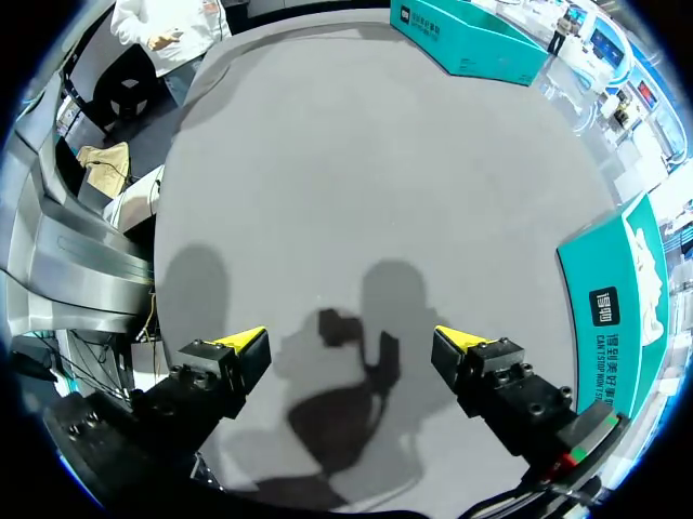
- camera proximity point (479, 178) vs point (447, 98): point (479, 178)
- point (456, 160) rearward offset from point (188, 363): 23.3 centimeters
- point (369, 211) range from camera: 27.3 centimeters
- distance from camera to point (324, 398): 21.5 centimeters
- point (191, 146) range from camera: 32.2 centimeters
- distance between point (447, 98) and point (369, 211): 28.9 centimeters
